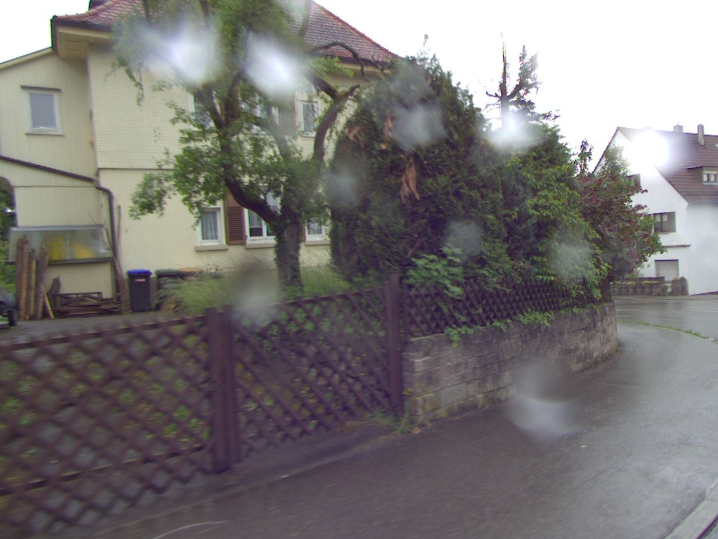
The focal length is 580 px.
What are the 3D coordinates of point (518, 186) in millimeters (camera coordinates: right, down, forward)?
(2392, -1193, 8535)

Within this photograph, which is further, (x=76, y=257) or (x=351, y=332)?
(x=76, y=257)

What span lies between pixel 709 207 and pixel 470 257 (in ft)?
120

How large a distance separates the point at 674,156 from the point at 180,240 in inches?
1423

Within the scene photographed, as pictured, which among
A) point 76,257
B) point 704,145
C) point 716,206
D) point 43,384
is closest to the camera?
point 43,384

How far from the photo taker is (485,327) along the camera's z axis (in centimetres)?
702

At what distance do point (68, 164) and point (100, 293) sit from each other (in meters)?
3.87

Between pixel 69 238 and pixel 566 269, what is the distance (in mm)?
13137

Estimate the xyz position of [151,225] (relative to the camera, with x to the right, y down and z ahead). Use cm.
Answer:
(-552, -113, 1618)

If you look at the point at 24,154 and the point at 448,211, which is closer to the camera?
the point at 448,211

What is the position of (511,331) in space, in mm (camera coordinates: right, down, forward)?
(2006, 780, 7477)

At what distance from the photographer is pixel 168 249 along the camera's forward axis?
1637 centimetres

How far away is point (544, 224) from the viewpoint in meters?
9.22

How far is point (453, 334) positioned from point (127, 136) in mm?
12491

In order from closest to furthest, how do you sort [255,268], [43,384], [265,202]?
[43,384] < [265,202] < [255,268]

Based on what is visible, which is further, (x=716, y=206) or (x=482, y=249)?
(x=716, y=206)

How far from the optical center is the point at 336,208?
751 centimetres

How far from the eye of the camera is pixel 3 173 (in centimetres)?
1590

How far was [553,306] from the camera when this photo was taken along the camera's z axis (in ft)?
30.5

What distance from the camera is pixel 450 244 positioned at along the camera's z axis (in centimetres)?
713

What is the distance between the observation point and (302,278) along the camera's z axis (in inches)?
416

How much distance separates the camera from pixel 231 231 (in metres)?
17.1

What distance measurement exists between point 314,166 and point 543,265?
393 cm
